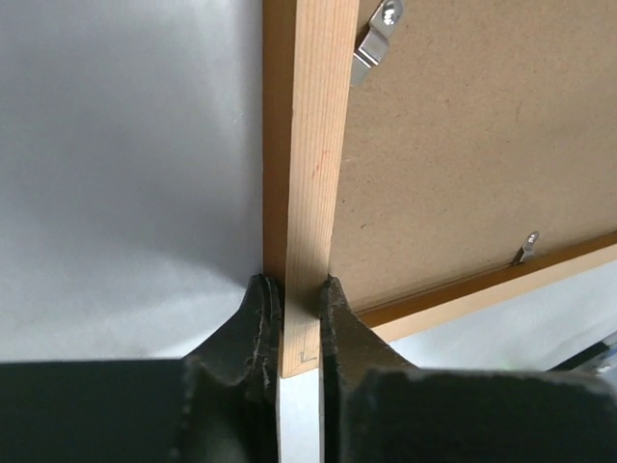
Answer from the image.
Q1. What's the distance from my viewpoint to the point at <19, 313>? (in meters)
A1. The point at <19, 313> sits about 0.114 m away.

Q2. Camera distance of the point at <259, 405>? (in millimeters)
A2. The point at <259, 405> sits about 65 mm away.

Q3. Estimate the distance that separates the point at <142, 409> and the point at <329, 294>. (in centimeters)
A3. Around 9.1 cm, point to point.

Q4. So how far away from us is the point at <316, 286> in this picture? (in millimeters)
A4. The camera is 136 mm from the point at <316, 286>.

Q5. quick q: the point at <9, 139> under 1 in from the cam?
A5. no

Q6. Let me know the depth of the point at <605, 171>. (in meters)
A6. About 0.205 m.

